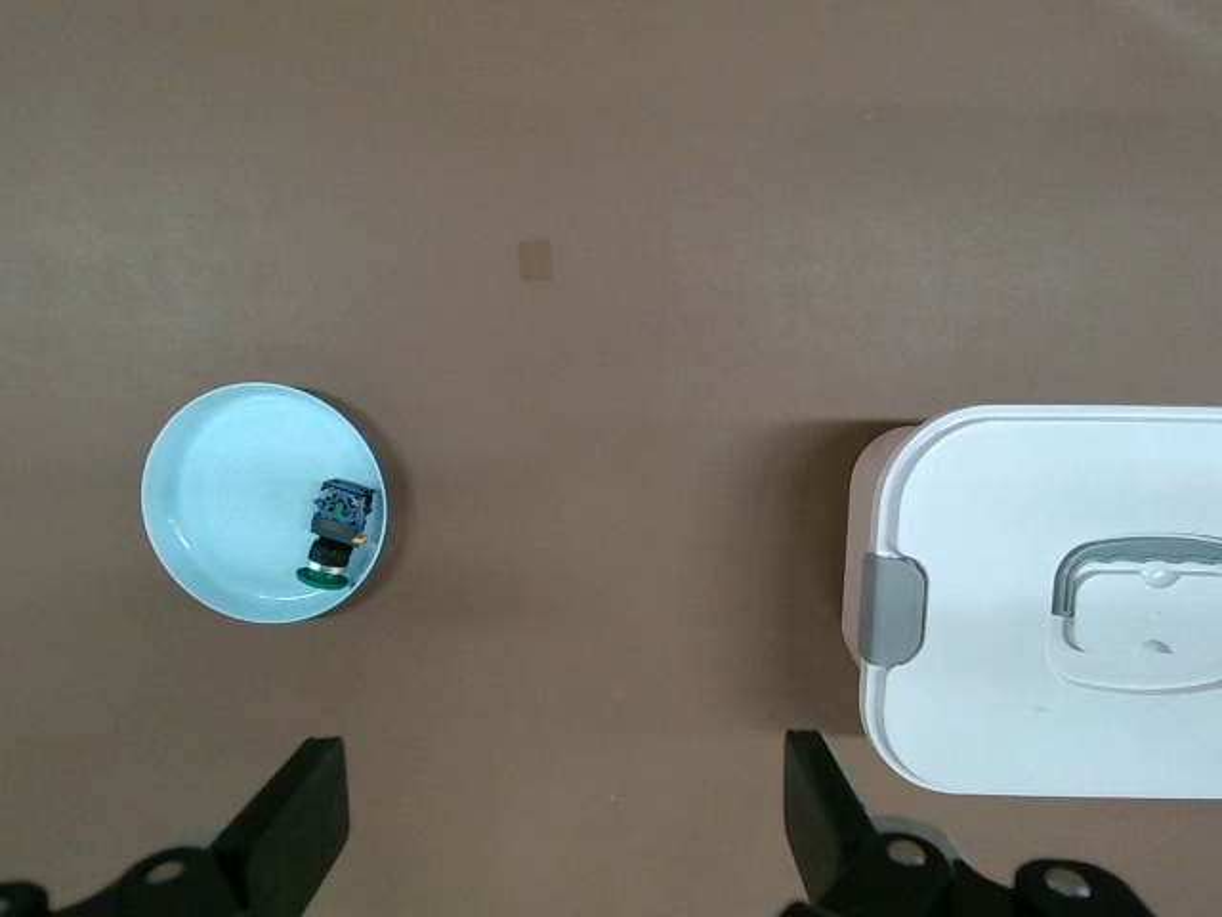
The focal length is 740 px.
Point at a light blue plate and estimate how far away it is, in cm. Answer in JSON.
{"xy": [239, 463], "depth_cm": 56.8}
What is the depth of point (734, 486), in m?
0.574
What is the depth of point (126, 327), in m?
0.557
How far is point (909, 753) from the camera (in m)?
0.440
